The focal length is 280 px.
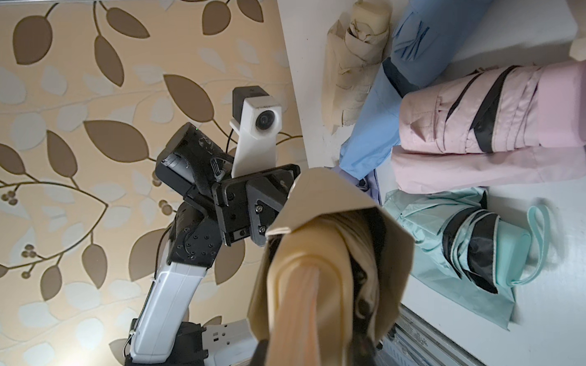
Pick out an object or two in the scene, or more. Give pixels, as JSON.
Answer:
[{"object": "beige folded umbrella", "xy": [307, 282]}]

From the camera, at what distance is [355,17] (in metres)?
0.372

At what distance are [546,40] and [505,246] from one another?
0.509 feet

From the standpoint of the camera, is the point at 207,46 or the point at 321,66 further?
the point at 207,46

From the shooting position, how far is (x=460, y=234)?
264mm

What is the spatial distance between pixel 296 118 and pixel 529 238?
2.283 ft

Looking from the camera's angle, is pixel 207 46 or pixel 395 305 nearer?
pixel 395 305

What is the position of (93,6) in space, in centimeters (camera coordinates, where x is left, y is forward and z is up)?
(48.3, 71.2, 39.7)

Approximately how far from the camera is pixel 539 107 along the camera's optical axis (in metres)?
0.195

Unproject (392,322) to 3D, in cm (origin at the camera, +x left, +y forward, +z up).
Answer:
(-4.1, 11.0, -5.3)

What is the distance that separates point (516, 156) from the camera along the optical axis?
226 mm

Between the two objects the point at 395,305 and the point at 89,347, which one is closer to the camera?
the point at 395,305

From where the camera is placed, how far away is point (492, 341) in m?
0.301

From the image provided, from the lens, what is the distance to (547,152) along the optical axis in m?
0.209

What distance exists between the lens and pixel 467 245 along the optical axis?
0.259m

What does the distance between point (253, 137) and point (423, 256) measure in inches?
10.36

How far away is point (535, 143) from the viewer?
0.679ft

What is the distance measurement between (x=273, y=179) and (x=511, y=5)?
0.805 feet
